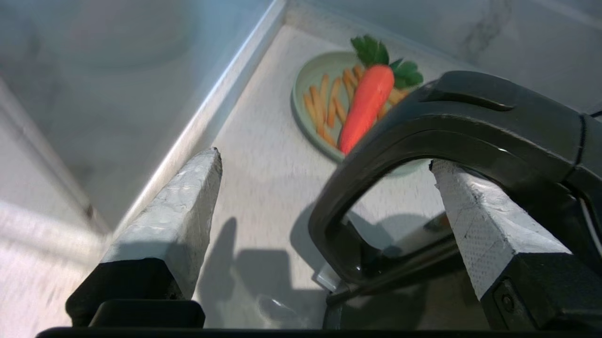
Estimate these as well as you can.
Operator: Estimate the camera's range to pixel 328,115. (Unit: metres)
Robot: 0.381 metres.
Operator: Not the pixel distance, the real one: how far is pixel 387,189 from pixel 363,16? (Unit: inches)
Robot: 10.8 inches.
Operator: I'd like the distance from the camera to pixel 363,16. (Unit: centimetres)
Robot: 45.5 centimetres.
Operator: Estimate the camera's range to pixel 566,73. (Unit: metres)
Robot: 0.402 metres.
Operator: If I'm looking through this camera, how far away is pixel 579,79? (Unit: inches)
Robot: 16.0 inches.
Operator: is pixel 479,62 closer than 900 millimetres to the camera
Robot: Yep.
